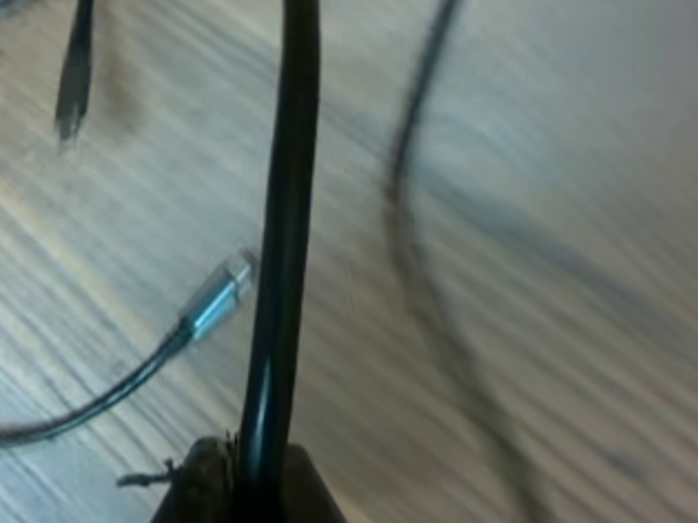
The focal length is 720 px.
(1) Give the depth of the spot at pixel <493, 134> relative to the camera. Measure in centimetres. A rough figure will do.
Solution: 25 cm
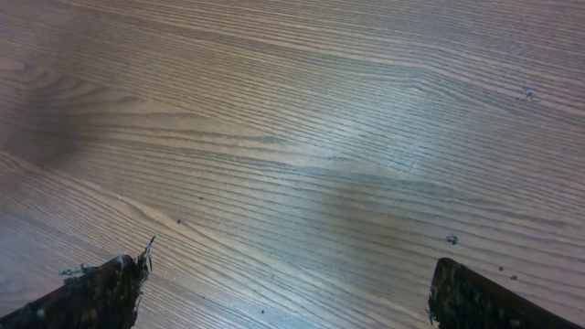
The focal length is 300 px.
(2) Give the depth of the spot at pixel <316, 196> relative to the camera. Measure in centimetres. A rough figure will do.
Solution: 30 cm
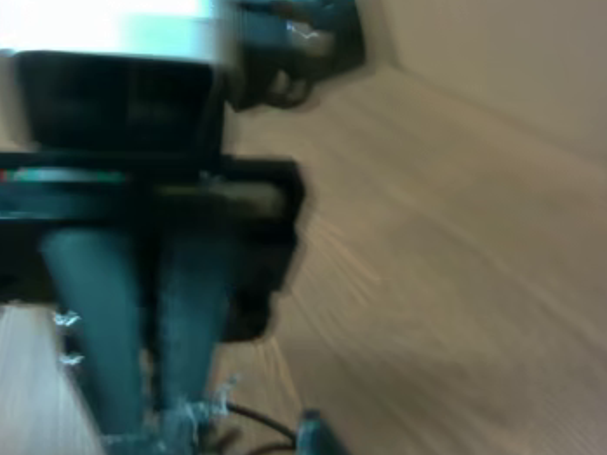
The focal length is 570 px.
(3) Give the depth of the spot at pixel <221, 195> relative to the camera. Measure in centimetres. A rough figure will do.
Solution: 17 cm
